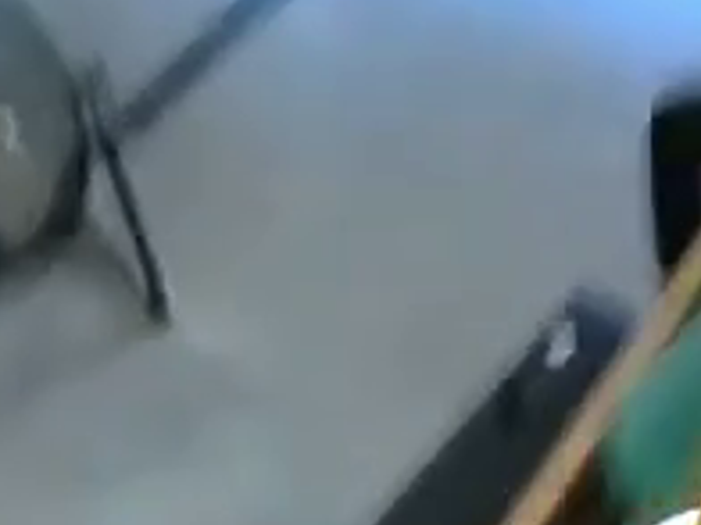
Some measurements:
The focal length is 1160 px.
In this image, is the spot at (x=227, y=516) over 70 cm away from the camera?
yes

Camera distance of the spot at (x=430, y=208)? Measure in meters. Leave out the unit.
1.691

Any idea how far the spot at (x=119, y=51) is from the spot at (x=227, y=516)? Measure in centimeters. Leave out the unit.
94.9

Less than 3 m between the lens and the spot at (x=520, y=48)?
yes

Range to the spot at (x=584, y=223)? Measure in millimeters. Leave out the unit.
1598

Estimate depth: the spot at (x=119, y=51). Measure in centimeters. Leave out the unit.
209.4

